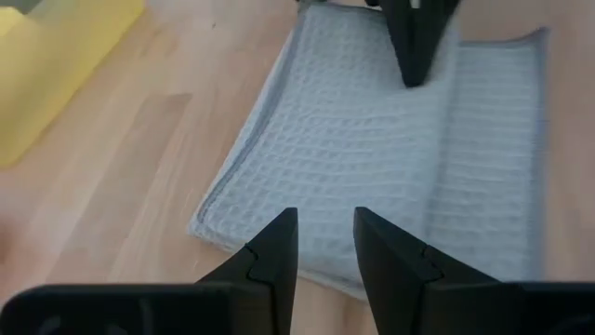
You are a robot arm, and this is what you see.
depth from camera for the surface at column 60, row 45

Roughly 10.9in from the viewpoint.

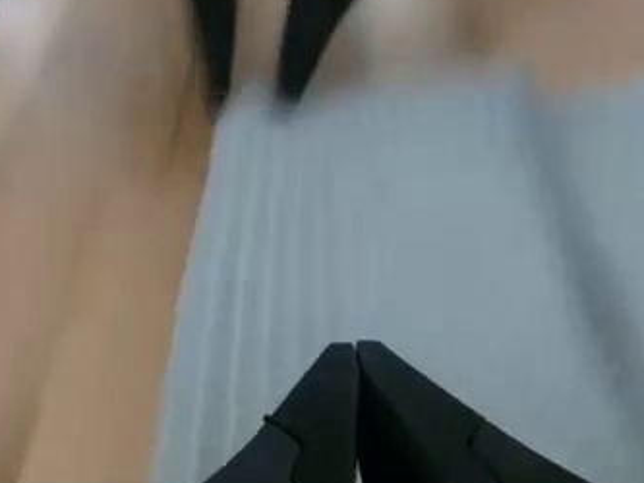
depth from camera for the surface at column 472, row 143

Roughly 8.5in from the viewpoint.

